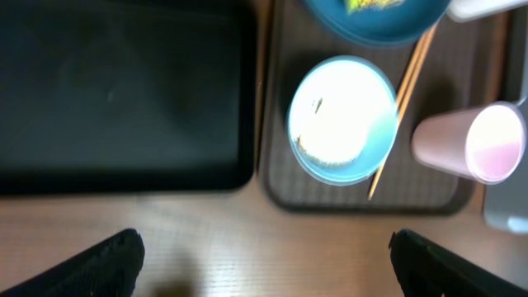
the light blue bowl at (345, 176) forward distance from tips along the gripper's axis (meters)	0.170
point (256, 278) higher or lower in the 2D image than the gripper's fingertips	lower
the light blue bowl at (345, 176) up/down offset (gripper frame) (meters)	down by 0.078
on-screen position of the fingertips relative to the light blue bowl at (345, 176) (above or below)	below
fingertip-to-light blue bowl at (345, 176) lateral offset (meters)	right by 0.084
